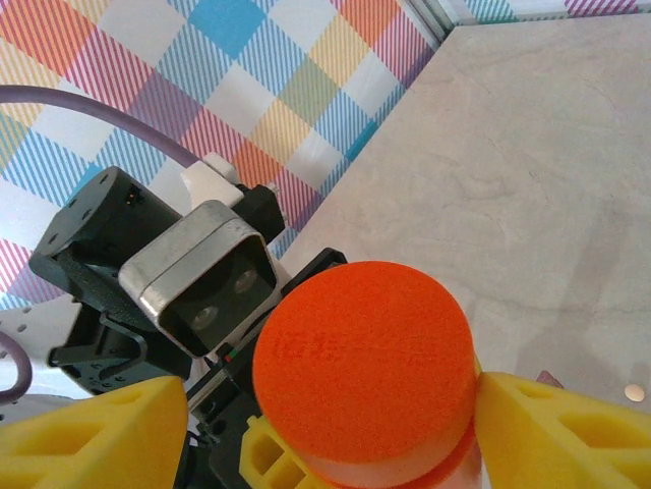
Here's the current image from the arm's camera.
L/R offset to the cap at (364, 362) from the tips in millimeters? A rough figure will do. Answer in JSON. Use signs: + is right.
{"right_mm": 8}
How far is the cap at (364, 362) from the tool's pointing line, up or down, in the wrist camera image in millimeters? A rough figure will do. Answer in JSON. Count up as positive.
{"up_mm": 14}
